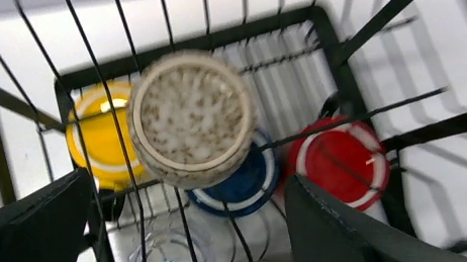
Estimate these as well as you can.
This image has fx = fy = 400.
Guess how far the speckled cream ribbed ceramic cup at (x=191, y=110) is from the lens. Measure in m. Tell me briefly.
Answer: Estimated at 0.200 m.
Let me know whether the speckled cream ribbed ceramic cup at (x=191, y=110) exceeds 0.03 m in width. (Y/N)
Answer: Y
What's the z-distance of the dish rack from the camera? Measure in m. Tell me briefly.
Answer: Approximately 0.457 m.
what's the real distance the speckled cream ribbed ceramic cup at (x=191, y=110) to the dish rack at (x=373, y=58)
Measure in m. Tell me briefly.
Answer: Around 0.337 m, point to point.
